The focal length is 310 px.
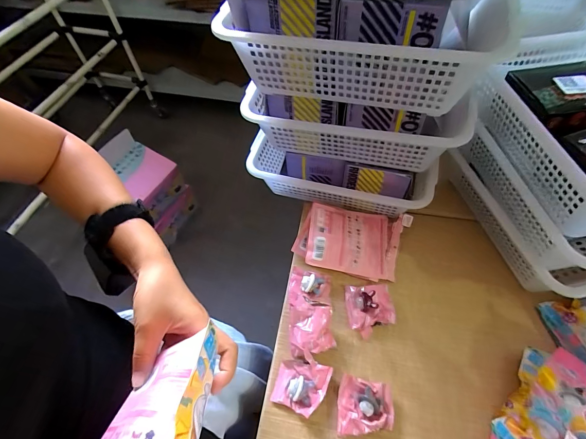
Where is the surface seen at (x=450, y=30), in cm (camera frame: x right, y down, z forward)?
(22.6, -27.2, 44.2)

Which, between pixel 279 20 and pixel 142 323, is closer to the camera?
pixel 142 323

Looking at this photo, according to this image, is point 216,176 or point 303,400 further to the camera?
point 216,176

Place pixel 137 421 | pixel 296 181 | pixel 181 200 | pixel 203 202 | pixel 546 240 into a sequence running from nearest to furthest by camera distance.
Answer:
pixel 137 421 → pixel 546 240 → pixel 296 181 → pixel 181 200 → pixel 203 202

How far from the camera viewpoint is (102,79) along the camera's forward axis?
1918 millimetres

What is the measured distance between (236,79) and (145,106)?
0.605m

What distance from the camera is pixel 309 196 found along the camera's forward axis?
2.077 ft

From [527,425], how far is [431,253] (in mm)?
277

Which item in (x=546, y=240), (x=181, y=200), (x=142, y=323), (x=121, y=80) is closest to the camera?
(x=142, y=323)

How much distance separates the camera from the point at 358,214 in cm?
61.3

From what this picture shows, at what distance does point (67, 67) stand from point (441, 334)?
2.600 m

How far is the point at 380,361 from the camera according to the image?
0.490 metres

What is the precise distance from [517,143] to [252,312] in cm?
108.7

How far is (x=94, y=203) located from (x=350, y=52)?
0.323 metres

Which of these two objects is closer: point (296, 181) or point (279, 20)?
point (279, 20)

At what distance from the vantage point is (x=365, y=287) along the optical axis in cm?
53.9

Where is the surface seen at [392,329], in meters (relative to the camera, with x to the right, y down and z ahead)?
(0.166, 0.184, 0.512)

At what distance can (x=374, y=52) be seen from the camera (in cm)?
33.9

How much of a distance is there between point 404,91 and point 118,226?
14.37 inches

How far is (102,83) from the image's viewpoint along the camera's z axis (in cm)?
193.7

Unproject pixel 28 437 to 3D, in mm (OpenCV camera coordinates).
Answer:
(-170, 140, 197)

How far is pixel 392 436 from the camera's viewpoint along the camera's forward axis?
1.430 feet

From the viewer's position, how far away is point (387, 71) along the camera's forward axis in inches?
14.28
